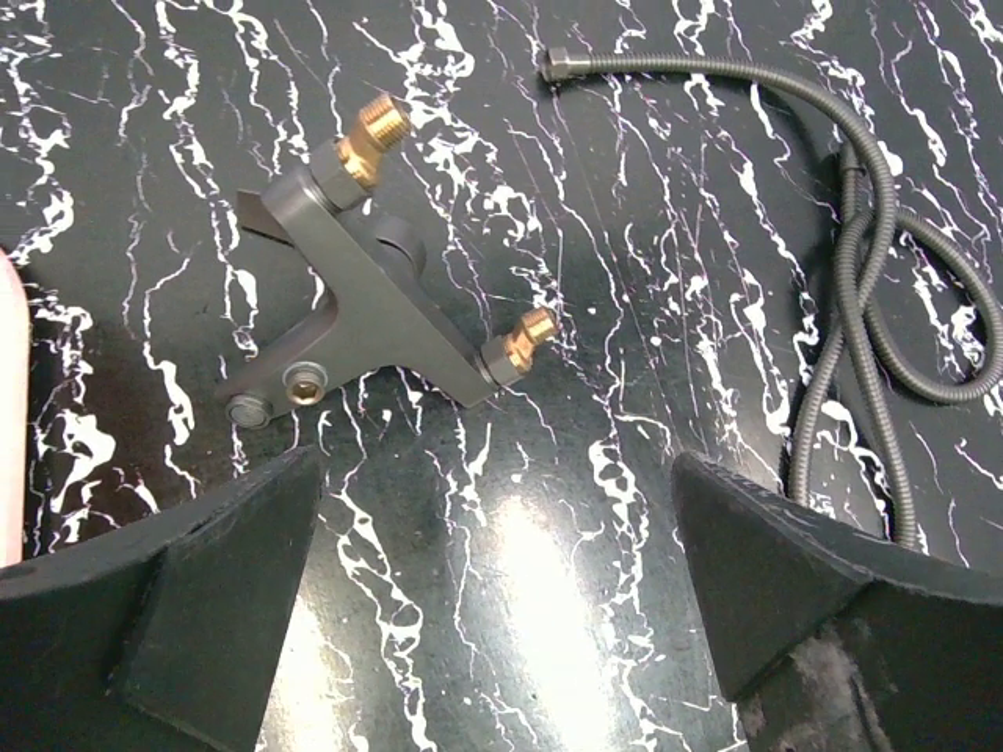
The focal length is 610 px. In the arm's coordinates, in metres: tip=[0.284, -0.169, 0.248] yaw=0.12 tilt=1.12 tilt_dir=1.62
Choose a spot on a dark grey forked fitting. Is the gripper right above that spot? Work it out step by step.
Dark grey forked fitting: at (378, 320)
Where the gripper would land: (440, 507)
Gap right in the image ≈ -0.040 m
Gap up in the image ≈ 0.090 m
Image right, in the arm's axes = (cos(yaw), sin(yaw)) = (cos(0.12), sin(0.12)) = (0.993, 0.120)
Image up, in the arm's axes = (-sin(yaw), cos(yaw)) = (-0.120, 0.993)
Move = gap right * image right + gap up * image up = -0.040 * (0.993, 0.120) + 0.090 * (-0.120, 0.993) = (-0.051, 0.085) m
Target = tip + move = (0.284, -0.169) + (-0.051, 0.085) = (0.233, -0.084) m
Length of the move = sqrt((-0.051)^2 + 0.085^2) = 0.099 m
Lined up (within 0.02 m)? 0.099 >= 0.02, so no
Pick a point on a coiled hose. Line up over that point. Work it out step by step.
Coiled hose: at (862, 157)
Where the gripper would land: (440, 507)
Gap right in the image ≈ 0.301 m
Gap up in the image ≈ 0.258 m
Image right, in the arm's axes = (cos(yaw), sin(yaw)) = (cos(0.12), sin(0.12)) = (0.993, 0.120)
Image up, in the arm's axes = (-sin(yaw), cos(yaw)) = (-0.120, 0.993)
Move = gap right * image right + gap up * image up = 0.301 * (0.993, 0.120) + 0.258 * (-0.120, 0.993) = (0.268, 0.292) m
Target = tip + move = (0.284, -0.169) + (0.268, 0.292) = (0.552, 0.123) m
Length of the move = sqrt(0.268^2 + 0.292^2) = 0.396 m
Lined up before moving (within 0.02 m)? 0.396 >= 0.02, so no
